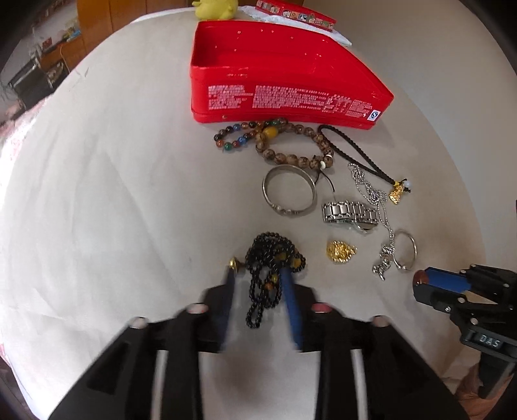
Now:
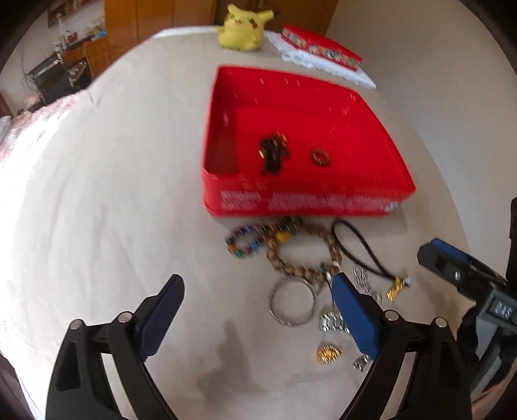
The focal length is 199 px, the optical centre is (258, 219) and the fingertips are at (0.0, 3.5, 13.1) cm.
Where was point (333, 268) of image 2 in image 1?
[326, 158]
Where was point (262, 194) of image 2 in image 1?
[246, 88]
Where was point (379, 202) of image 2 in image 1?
[360, 106]
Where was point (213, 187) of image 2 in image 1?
[200, 80]
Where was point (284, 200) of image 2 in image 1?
[267, 95]
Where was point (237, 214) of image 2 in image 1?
[222, 117]
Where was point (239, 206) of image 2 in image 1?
[225, 104]
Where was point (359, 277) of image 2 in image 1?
[356, 175]
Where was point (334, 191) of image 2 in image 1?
[315, 88]
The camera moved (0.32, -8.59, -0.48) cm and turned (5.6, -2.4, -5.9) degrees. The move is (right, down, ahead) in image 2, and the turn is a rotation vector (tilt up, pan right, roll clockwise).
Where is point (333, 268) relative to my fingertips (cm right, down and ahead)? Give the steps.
Match in image 1: (326, 158)
Lens distortion: too large to triangulate
Estimated depth ≈ 19.1 cm
Right of the camera ≈ 7.7 cm
Down from the camera ≈ 5.1 cm
Offset = (right, down, depth) - fingertips = (7.7, 5.1, 19.1) - (0.0, 3.5, 13.1) = (7.7, 1.6, 6.0) cm
Is that point where the fingertips would close? no
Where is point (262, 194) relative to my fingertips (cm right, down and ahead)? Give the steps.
Match in image 1: (246, 88)
Lens distortion: too large to triangulate
Estimated depth ≈ 16.8 cm
Right of the camera = (x - centre x) * depth / focal length = (262 - 258) * 16.8 / 199 = 0.3 cm
Down from the camera = (y - centre y) * depth / focal length = (194 - 219) * 16.8 / 199 = -2.1 cm
Offset = (right, down, depth) - fingertips = (0.3, -2.1, 16.8) - (0.0, 3.5, 13.1) = (0.3, -5.6, 3.7) cm
Is that point where the fingertips would close? no
